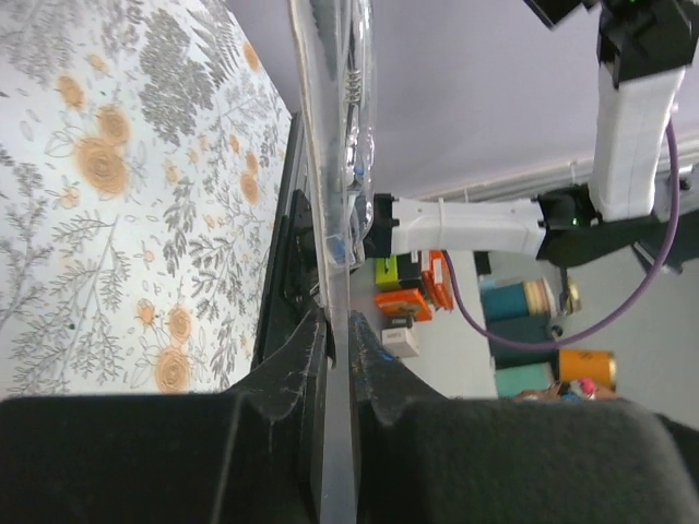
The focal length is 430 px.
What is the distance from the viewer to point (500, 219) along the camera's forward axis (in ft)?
1.787

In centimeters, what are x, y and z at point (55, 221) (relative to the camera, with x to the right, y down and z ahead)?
(-18.8, -3.0, 27.9)

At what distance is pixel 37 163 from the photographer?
0.903 ft

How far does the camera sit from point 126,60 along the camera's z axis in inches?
14.58

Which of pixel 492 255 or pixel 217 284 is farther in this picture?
pixel 492 255

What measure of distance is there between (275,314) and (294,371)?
0.448 meters

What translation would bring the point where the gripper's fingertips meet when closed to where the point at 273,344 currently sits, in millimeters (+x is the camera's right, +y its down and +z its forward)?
(-80, 76, 366)

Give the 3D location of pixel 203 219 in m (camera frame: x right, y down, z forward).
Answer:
(-0.138, -0.046, 0.431)

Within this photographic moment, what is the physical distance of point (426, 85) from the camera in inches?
28.33

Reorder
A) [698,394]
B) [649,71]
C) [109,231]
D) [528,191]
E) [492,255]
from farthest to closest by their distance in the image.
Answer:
[492,255] > [698,394] > [528,191] > [649,71] > [109,231]

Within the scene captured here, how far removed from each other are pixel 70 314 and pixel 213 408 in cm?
29.3

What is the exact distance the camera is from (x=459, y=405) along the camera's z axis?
33 millimetres

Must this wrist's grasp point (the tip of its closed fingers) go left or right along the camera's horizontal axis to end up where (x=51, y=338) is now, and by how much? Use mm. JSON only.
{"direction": "left", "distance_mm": 178}

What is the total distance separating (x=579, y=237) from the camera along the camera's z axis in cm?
51.8

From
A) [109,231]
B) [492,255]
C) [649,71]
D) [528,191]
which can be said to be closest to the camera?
[109,231]

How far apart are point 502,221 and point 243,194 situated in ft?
1.070

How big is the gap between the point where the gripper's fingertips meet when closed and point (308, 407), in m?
0.067

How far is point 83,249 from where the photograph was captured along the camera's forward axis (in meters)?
0.295

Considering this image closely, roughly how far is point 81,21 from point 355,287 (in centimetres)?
62.5

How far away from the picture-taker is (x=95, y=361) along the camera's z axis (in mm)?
287

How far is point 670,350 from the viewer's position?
2.239 m

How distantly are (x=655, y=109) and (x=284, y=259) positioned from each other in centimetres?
43.8

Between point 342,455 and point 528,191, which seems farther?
point 528,191

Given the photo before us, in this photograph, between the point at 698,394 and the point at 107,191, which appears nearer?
the point at 107,191

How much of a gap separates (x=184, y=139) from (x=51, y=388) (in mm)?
265

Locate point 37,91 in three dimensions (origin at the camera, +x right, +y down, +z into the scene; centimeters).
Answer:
(-20.4, -11.8, 28.5)

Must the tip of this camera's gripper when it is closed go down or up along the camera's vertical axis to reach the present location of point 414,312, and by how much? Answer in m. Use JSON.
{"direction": "down", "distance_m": 0.095}
